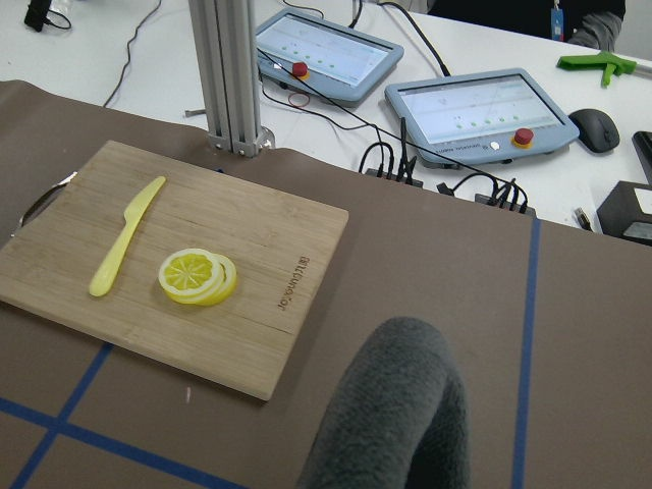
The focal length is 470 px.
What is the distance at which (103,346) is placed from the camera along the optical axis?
1.499ft

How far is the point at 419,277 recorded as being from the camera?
0.526 m

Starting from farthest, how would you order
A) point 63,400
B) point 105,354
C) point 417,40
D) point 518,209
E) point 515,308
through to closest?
point 417,40, point 518,209, point 515,308, point 105,354, point 63,400

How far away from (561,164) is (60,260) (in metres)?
0.768

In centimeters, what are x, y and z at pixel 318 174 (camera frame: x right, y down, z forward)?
(-1.2, -8.9, 61.5)

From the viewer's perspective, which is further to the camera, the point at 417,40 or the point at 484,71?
the point at 417,40

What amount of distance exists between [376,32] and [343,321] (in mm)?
799

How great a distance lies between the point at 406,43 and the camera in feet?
3.382

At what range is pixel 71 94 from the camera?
0.871 meters

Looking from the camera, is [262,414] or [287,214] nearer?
[262,414]

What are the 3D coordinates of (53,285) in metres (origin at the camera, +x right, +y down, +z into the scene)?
(-0.277, 0.043, 0.477)

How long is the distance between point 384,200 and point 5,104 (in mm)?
555

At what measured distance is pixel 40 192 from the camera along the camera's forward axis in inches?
22.56

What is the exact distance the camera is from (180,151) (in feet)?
2.049

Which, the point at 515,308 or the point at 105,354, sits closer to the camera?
the point at 105,354

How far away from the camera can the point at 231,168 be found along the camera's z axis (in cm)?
60.8

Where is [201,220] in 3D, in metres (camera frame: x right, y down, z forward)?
(-0.144, -0.026, 0.539)

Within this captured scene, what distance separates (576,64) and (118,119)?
3.000ft

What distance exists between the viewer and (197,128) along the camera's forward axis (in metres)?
0.651

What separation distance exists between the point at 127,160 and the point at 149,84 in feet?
1.246

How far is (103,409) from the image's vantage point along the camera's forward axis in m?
0.420

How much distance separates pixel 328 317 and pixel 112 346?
0.213m

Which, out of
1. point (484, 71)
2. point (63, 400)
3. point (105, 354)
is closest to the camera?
point (63, 400)
